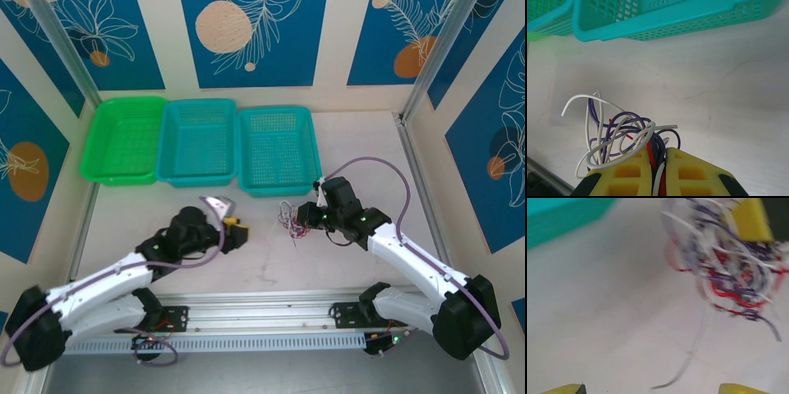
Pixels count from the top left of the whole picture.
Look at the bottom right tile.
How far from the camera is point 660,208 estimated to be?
42.6 cm

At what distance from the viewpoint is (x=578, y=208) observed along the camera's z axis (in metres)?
0.275

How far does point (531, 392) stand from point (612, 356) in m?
0.077

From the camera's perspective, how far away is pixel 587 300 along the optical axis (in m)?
0.294

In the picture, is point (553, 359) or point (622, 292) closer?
point (553, 359)

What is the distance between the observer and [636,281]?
1.101ft

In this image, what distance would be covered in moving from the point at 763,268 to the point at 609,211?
24.5cm

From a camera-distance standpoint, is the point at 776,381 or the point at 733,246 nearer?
the point at 733,246

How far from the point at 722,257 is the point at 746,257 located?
0.054 feet

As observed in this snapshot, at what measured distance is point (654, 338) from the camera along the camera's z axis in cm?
30.3

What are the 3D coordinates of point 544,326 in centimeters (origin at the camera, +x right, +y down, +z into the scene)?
(-10.4, 2.8, 26.1)

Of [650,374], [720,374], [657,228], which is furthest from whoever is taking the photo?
[657,228]

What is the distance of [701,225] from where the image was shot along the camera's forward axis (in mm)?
214

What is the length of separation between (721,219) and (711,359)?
0.545ft

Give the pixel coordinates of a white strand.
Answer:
(679, 372)

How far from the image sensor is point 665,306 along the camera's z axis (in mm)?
333

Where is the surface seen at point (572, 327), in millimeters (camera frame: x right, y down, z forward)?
(-81, 30, 272)

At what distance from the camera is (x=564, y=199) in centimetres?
21.2
